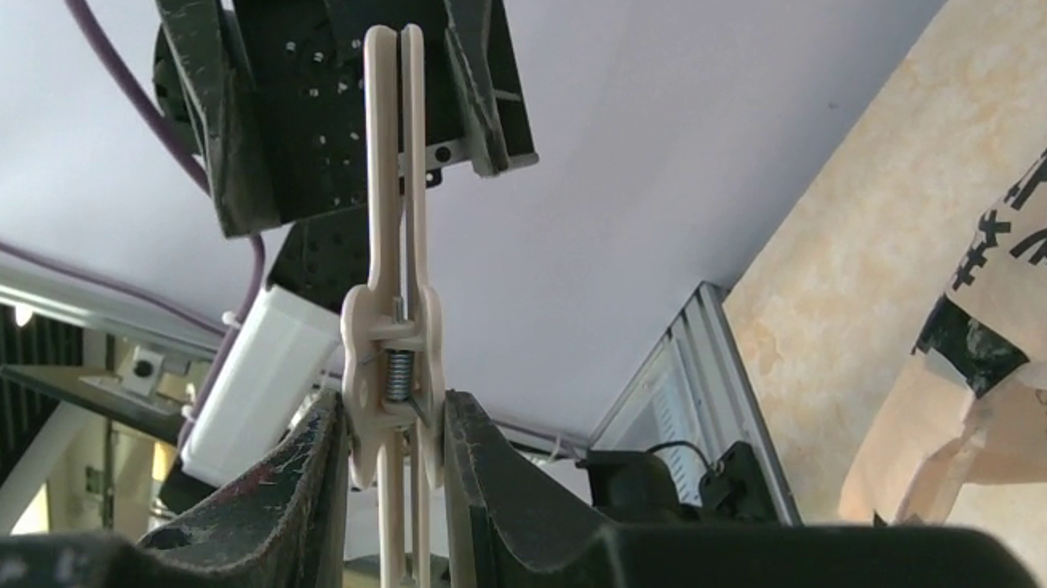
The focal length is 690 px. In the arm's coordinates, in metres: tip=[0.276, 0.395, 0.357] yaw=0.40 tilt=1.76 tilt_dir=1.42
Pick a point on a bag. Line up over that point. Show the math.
Bag: at (990, 413)
Going straight down, the gripper lands at: (405, 401)
Offset right in the picture ≈ 0.034 m
Offset up in the picture ≈ 0.065 m
Picture right, in the arm's axes = (cos(yaw), sin(yaw)) = (cos(0.40), sin(0.40)) = (0.921, 0.389)
Picture up, in the arm's axes = (-sin(yaw), cos(yaw)) = (-0.389, 0.921)
Move = offset right · picture right + offset up · picture up = 0.034 · (0.921, 0.389) + 0.065 · (-0.389, 0.921) = (0.006, 0.073) m
New position = tip + move = (0.276, 0.395) + (0.006, 0.073) = (0.282, 0.468) m
Length of the move = √(0.006² + 0.073²) = 0.073 m
Lined up before the move (within 0.02 m)? 0.073 ≥ 0.02, so no
